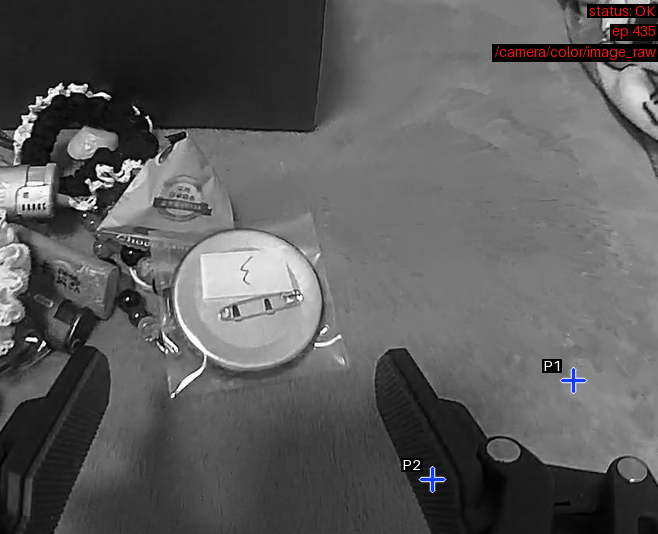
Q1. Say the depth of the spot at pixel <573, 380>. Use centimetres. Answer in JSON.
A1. {"value_cm": 17.2}

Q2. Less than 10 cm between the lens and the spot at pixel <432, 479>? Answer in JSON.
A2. {"value": true}

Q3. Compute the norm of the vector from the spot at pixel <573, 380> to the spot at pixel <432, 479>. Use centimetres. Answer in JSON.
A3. {"value_cm": 11.7}

